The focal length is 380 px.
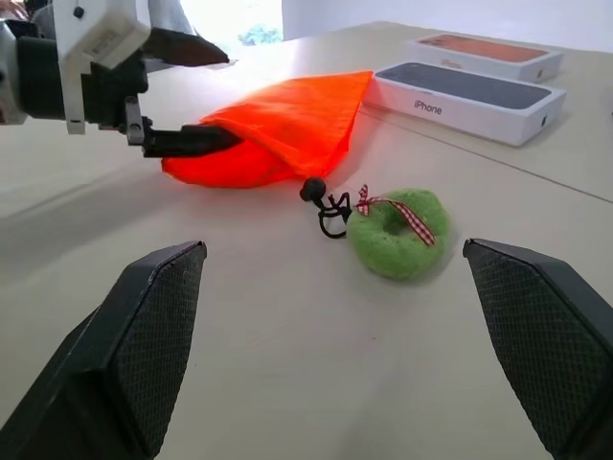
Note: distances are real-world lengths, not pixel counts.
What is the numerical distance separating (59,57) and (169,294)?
18.5 centimetres

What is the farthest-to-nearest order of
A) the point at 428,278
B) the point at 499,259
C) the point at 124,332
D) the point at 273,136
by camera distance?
1. the point at 273,136
2. the point at 428,278
3. the point at 499,259
4. the point at 124,332

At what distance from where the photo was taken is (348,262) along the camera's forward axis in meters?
0.215

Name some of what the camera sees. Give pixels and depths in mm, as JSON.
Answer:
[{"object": "charm", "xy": [397, 233], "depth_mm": 218}]

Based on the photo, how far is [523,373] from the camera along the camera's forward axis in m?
0.075

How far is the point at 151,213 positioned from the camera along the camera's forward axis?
0.263 m

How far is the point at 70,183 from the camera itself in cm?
30.1

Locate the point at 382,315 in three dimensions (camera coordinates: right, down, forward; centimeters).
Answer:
(3.9, 4.2, 18.3)

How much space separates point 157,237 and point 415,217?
158mm

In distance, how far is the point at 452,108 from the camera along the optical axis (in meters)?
0.342

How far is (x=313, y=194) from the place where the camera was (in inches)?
10.18

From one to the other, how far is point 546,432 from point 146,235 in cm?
22.9

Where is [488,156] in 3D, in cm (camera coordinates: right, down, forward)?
(15.0, -5.9, 30.6)

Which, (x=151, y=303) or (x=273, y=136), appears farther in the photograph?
(x=273, y=136)

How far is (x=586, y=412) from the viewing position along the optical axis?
0.194ft

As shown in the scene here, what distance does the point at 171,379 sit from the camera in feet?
0.245

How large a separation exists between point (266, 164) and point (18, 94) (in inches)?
5.97

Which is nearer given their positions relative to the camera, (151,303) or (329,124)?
(151,303)
